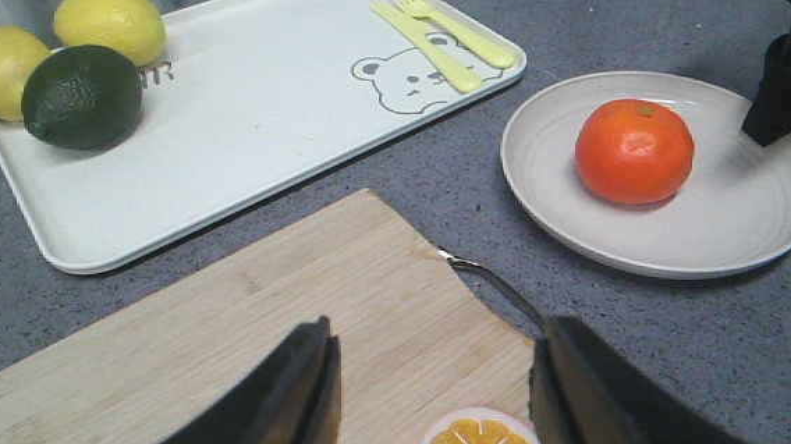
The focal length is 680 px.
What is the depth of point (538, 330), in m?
0.376
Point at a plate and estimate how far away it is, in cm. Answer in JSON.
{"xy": [747, 205], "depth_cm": 44.4}
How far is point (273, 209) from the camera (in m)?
0.448
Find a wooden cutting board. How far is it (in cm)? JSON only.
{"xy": [103, 394], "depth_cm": 33.3}
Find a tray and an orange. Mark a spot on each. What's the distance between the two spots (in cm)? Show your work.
Tray: at (279, 81), depth ≈ 55.2 cm
Orange: at (635, 149), depth ≈ 41.0 cm
Difference in the image plane ≈ 25.5 cm
Depth difference = 55.2 − 41.0 = 14.2 cm
Distance = √(difference in the image plane² + depth difference²) = √(25.5² + 14.2²) = 29.2 cm
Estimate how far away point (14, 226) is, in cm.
43.9
